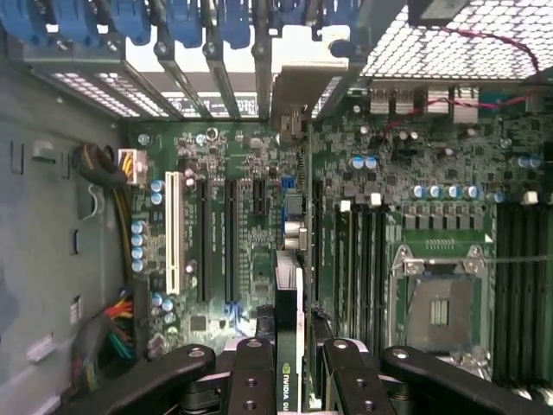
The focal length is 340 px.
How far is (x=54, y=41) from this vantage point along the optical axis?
0.137m

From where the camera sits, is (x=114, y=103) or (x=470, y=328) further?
(x=470, y=328)

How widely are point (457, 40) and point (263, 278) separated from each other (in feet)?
0.615

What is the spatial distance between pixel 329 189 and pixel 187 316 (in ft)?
0.464

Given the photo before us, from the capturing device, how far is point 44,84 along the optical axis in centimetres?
16.3

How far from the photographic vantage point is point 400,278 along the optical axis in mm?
256

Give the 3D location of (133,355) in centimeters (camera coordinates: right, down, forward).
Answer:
(-9.6, 9.7, 22.8)

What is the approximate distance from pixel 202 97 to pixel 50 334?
0.149m

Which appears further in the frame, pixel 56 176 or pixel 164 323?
pixel 164 323

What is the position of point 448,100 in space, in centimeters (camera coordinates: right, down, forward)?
(11.5, -7.4, 22.5)

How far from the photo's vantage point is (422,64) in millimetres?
193

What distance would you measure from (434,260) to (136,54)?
231 mm

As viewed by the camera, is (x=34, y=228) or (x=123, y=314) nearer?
(x=34, y=228)

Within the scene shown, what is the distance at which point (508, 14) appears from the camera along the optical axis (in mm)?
122

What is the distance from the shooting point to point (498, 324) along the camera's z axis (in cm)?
25.8

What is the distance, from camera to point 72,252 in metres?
0.189

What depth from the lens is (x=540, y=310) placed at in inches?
10.13

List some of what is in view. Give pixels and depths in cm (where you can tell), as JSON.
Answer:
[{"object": "motherboard", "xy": [225, 225], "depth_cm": 25.1}, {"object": "gpu", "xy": [288, 286]}]
